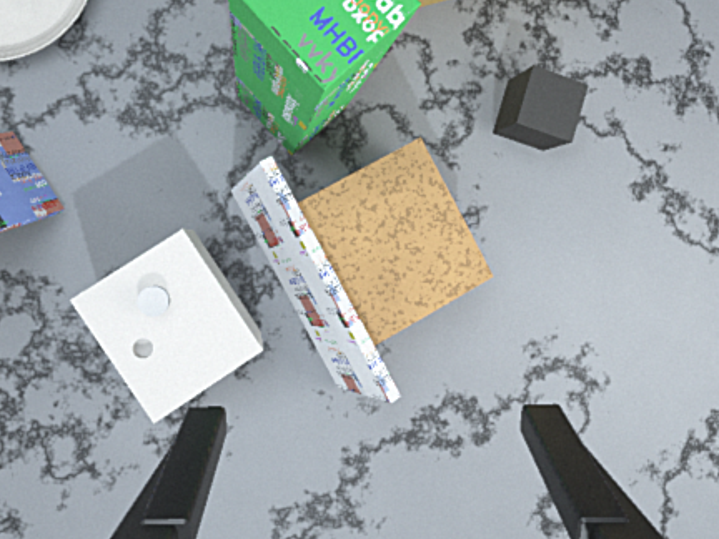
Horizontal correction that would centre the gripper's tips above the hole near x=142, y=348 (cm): 9.6
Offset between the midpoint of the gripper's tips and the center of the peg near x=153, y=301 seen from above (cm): 8.5
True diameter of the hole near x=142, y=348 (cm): 1.2
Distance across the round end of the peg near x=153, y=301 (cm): 1.8
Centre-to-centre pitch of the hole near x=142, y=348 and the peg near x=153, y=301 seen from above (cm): 3.0
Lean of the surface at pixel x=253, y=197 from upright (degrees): 15
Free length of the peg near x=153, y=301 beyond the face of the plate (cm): 0.8
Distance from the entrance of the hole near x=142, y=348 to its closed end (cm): 0.8
